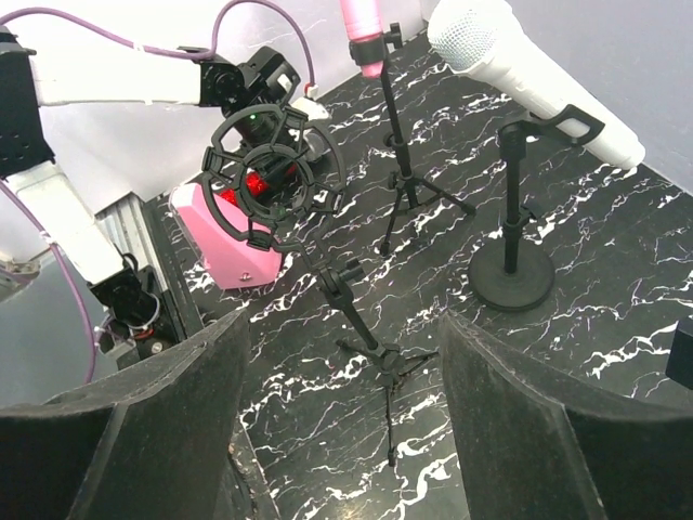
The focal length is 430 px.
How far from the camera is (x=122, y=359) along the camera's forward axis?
71.1cm

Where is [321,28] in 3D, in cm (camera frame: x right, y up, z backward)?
(-5.2, 47.4, -84.9)

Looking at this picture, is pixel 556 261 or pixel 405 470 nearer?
pixel 405 470

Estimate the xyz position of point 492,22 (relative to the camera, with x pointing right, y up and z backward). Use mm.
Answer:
(89, 148, -258)

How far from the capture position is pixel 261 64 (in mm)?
588

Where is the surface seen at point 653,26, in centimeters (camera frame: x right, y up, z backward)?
(37.4, 29.0, -51.3)

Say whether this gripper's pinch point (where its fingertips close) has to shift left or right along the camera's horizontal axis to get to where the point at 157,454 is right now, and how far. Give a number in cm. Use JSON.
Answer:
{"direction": "left", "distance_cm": 3.4}

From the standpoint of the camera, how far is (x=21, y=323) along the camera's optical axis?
81.9cm

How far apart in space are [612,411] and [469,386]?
4.9cm

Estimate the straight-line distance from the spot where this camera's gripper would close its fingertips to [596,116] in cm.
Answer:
29.2

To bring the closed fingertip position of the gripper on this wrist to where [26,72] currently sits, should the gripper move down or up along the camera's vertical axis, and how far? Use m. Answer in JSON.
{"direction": "up", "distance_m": 0.204}

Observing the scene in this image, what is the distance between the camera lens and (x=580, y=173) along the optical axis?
2.130 ft

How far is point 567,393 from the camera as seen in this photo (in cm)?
7.7

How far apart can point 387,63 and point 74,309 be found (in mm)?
732

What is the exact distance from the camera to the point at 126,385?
0.269ft

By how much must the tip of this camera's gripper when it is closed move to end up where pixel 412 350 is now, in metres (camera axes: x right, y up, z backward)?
(0.092, -0.100, -0.440)

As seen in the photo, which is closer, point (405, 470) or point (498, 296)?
point (405, 470)

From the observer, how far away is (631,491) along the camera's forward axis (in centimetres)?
5.4

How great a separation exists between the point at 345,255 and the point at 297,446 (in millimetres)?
295

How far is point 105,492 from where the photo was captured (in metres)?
0.06

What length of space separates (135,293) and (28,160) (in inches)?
10.16

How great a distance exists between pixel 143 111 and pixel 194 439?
84.7 centimetres

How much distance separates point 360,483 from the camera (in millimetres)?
526

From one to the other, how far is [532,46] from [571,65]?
46.3cm

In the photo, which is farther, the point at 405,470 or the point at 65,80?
the point at 405,470

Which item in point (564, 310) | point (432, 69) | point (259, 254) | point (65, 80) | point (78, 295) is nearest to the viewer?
point (65, 80)

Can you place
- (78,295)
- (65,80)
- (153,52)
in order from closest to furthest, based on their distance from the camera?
1. (65,80)
2. (153,52)
3. (78,295)
